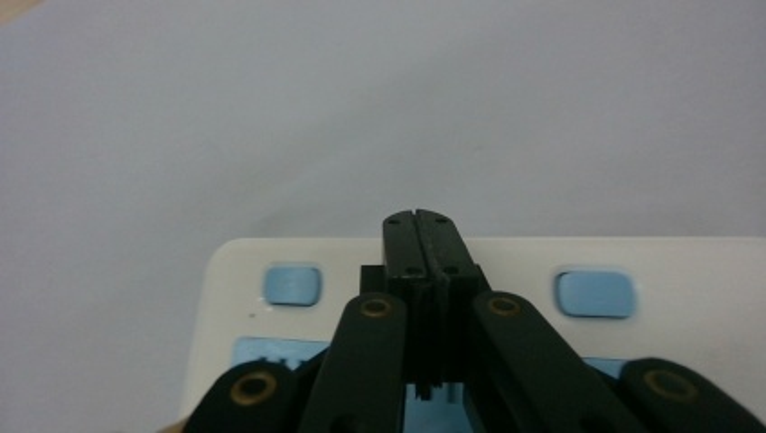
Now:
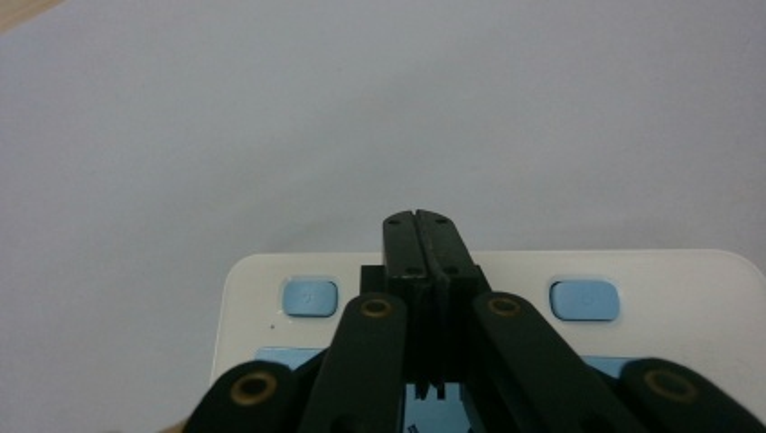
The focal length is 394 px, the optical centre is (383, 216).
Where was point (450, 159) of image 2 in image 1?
[453, 138]
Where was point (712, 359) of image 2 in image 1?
[746, 365]
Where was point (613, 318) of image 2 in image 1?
[627, 314]
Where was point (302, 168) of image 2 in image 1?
[296, 149]
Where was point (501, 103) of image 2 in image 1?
[511, 76]
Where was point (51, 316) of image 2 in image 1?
[45, 300]
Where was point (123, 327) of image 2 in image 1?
[114, 312]
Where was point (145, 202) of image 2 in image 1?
[138, 185]
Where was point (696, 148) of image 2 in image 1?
[734, 123]
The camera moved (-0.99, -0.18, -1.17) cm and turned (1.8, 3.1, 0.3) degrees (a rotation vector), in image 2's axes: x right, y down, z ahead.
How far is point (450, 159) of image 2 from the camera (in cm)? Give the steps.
In image 1: (453, 138)
Lens distortion: small
Without the rotation = (453, 138) rotated by (-1.8, -3.1, -0.3) degrees = (430, 151)
Disparity in x = 430 − 450 = -20 px
Pixels from centre = 430 − 383 = 47 px
Depth = (focal length × move right − pixels from centre × move ahead) ÷ disparity = (394 × (-0.99) − 47 × (-1.17)) ÷ (-20) = (-390.06 − (-54.99)) ÷ (-20) = -335.07 ÷ (-20) = 16.8 cm
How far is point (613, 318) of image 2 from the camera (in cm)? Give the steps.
In image 1: (627, 314)
Lens distortion: small
Without the rotation = (627, 314) rotated by (-1.8, -3.1, -0.3) degrees = (601, 323)
Disparity in x = 601 − 613 = -12 px
Pixels from centre = 601 − 383 = 218 px
Depth = (focal length × move right − pixels from centre × move ahead) ÷ disparity = (394 × (-0.99) − 218 × (-1.17)) ÷ (-12) = (-390.06 − (-255.06)) ÷ (-12) = -135 ÷ (-12) = 11.2 cm
